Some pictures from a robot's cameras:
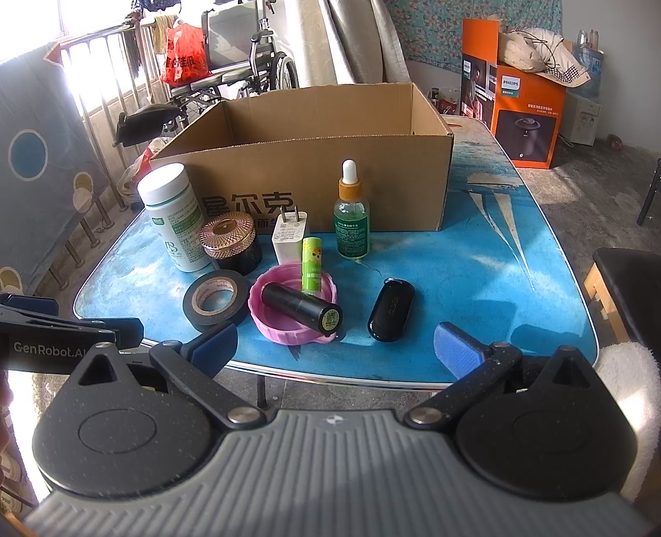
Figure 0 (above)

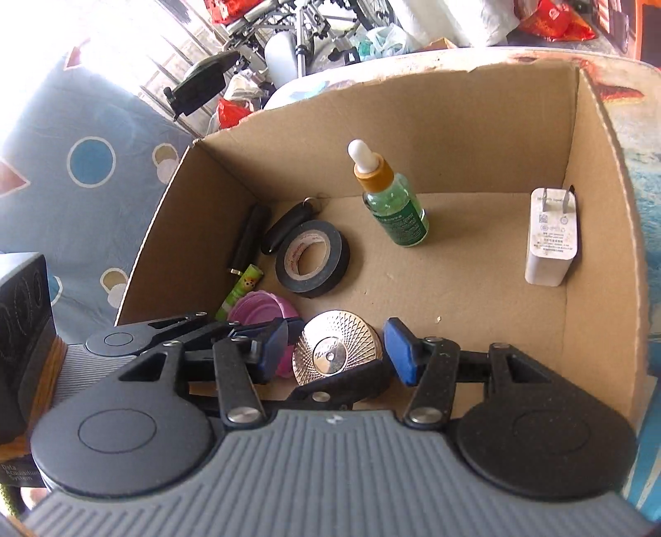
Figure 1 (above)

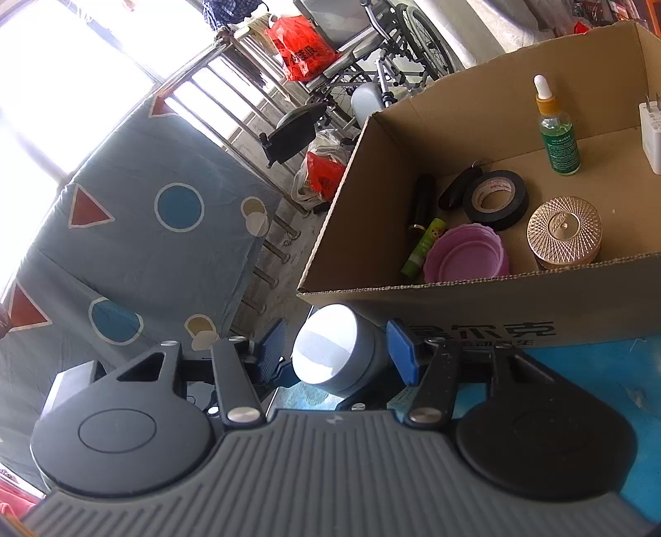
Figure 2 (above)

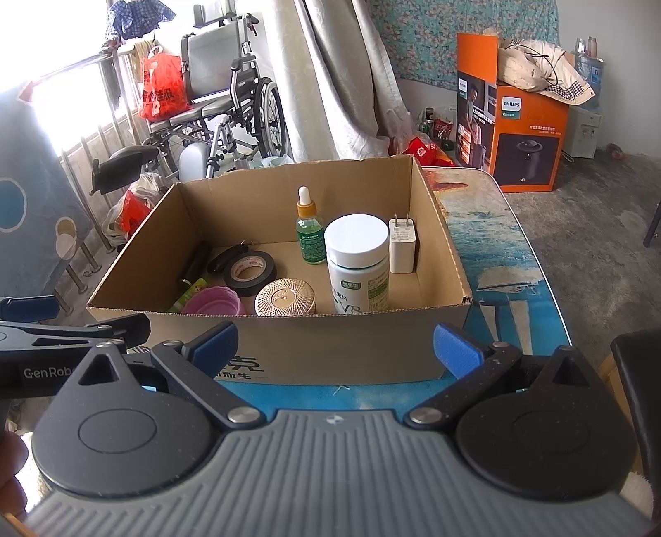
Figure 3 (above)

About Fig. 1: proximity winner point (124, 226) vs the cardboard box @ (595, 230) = cardboard box @ (595, 230)
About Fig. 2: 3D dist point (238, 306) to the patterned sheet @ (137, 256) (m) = 0.531
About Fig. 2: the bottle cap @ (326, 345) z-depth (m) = 0.179
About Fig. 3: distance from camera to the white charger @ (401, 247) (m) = 0.339
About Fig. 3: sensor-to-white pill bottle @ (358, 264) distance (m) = 0.245
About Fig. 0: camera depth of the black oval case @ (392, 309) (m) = 0.243
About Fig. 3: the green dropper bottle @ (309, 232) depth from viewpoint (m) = 0.362
